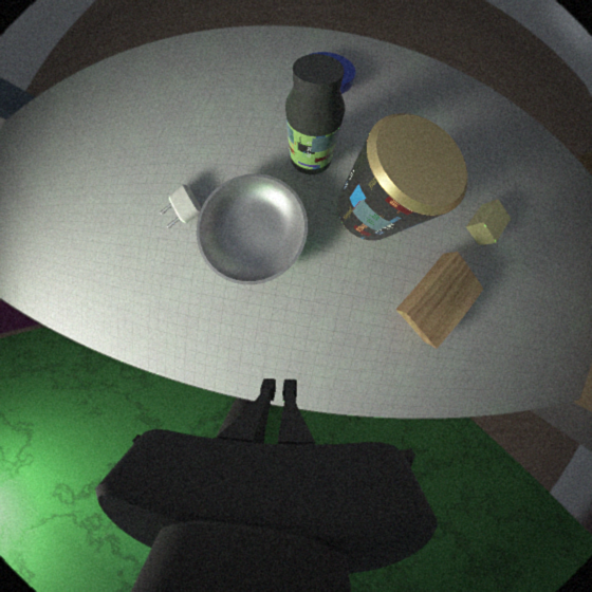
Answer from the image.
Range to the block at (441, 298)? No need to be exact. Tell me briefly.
Estimated at 206 mm.

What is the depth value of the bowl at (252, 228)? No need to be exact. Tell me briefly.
Around 227 mm.

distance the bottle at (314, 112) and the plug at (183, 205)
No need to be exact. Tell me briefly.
About 153 mm, straight-line.

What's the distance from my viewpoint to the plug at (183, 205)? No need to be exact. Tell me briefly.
Looks like 213 mm.

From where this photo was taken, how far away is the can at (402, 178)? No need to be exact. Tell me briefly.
Close to 107 mm.

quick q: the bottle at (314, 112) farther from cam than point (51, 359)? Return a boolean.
False

